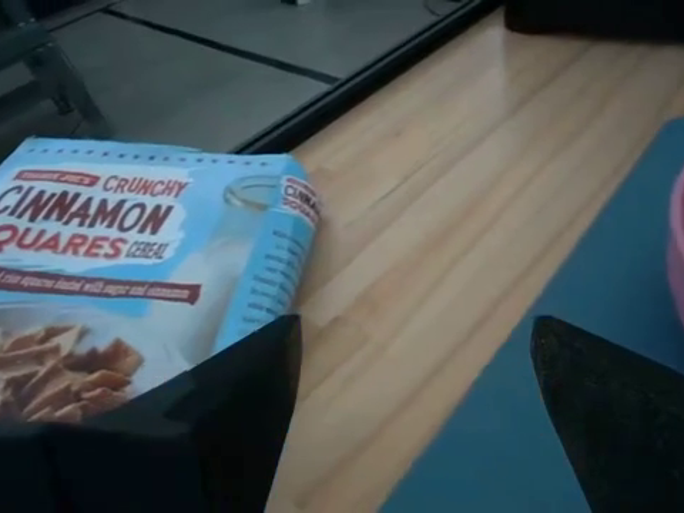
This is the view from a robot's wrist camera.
- Please tell me the depth of point (103, 56) as seen from the camera. I need it in m. Number only.
= 3.320
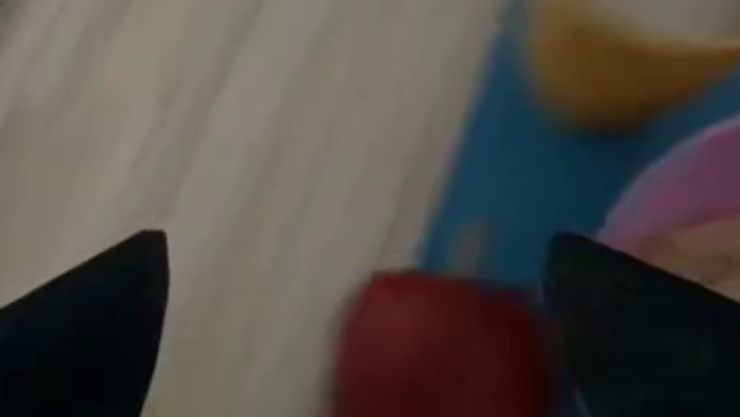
- Please tell me the depth of point (676, 372) as seen from the camera. I need it in m. Number only.
= 0.082
